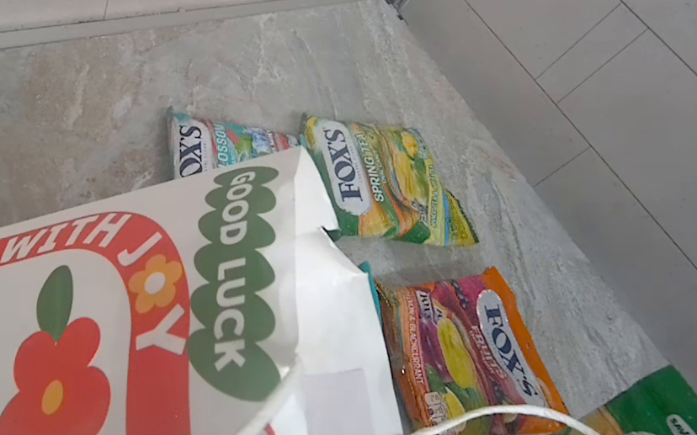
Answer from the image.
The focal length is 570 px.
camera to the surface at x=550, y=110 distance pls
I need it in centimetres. roughly 83.5 centimetres
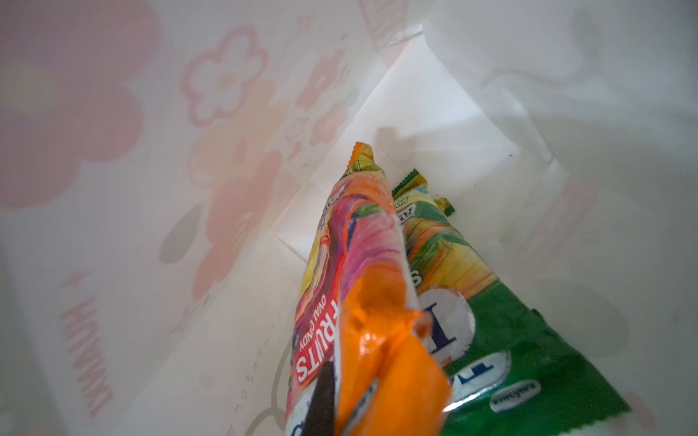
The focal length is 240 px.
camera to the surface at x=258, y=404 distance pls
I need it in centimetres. roughly 15.5 centimetres
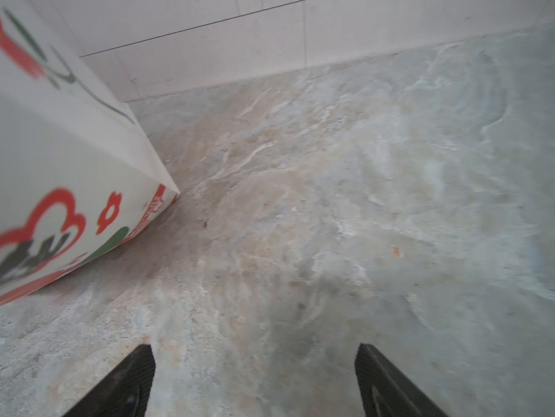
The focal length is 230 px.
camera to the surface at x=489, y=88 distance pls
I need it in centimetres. roughly 29.5 centimetres
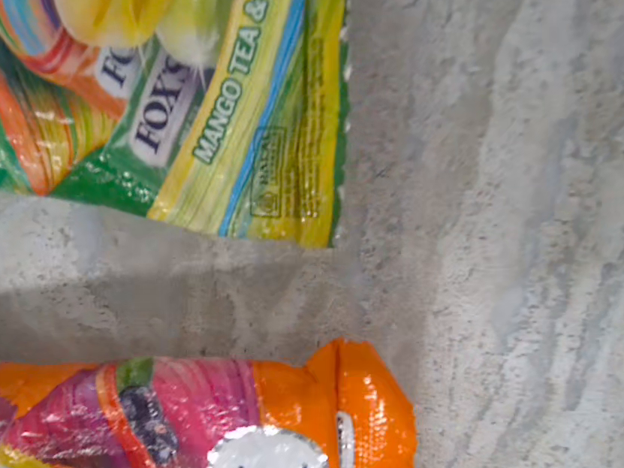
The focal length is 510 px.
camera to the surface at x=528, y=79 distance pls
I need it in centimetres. roughly 16.3 centimetres
